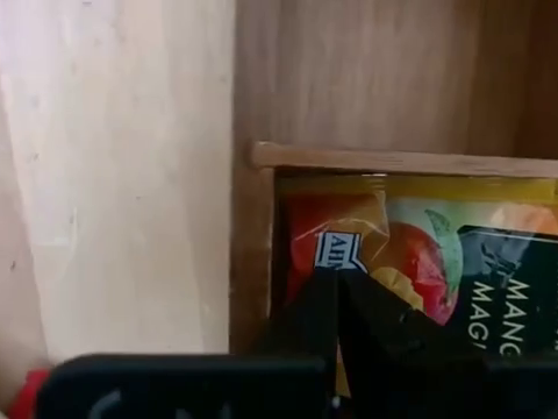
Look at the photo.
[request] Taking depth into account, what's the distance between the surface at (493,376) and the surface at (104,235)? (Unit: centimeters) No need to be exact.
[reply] Around 10 cm.
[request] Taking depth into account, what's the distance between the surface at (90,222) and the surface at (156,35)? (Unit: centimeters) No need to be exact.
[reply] Around 5 cm.
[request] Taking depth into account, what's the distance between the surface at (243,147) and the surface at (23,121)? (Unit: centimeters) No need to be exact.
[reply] Around 6 cm.
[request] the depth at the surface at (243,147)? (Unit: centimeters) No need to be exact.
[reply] About 10 cm.
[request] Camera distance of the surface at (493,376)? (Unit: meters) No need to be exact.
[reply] Looks like 0.03 m.
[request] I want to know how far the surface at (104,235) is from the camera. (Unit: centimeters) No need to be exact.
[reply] Looks like 11 cm.
